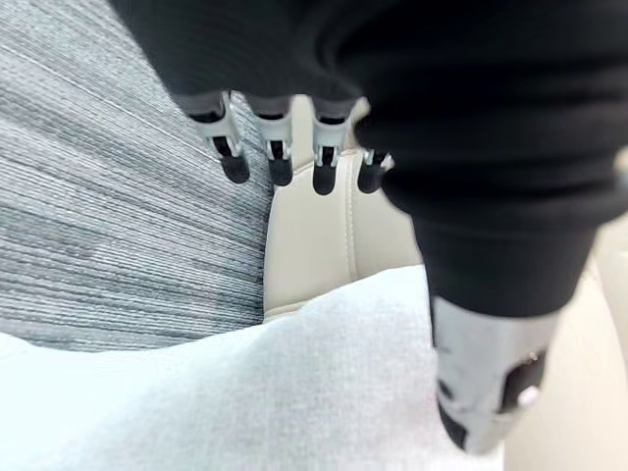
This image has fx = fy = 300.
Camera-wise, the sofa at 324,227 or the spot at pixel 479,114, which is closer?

The spot at pixel 479,114

